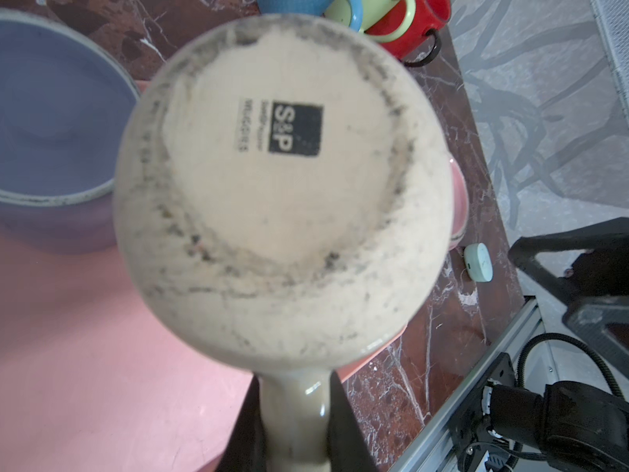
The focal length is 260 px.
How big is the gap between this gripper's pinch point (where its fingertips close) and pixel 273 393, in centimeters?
3.1

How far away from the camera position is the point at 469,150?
1.767 feet

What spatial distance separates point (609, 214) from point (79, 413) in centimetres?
78.0

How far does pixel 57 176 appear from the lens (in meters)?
0.10

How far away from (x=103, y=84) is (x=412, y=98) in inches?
5.11

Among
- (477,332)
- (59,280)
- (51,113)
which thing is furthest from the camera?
(477,332)

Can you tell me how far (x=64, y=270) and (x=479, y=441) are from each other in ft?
1.63

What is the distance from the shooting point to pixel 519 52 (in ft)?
1.79

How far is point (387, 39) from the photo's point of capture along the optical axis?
0.32 m

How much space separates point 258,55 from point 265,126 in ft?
0.06

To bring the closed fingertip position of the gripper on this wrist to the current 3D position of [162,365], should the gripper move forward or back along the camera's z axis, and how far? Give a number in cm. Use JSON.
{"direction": "forward", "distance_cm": 8.5}

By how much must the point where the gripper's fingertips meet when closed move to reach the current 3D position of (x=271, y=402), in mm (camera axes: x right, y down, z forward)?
(-7, -11, -27)

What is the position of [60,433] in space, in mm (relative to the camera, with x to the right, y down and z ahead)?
(-145, 105, 146)

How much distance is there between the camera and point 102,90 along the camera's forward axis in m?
0.11

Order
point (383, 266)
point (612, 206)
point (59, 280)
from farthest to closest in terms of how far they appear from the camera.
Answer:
point (612, 206), point (59, 280), point (383, 266)

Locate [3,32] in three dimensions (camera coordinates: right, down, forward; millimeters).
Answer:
(-117, -71, 95)

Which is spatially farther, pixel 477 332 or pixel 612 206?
pixel 612 206

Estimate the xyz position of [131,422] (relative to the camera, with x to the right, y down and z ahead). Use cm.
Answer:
(-11.7, 11.1, 16.5)

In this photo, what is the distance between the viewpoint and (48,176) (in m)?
0.10

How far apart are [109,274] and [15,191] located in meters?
0.09

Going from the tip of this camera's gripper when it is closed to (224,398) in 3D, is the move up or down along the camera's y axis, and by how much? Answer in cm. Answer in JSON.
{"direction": "down", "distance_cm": 6.5}

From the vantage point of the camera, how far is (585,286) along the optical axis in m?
0.19

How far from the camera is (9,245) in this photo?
0.475 feet

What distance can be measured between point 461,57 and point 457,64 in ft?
0.21

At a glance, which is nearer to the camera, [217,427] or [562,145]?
[217,427]

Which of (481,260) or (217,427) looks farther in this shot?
(481,260)

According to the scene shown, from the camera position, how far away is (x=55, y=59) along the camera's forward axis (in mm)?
103
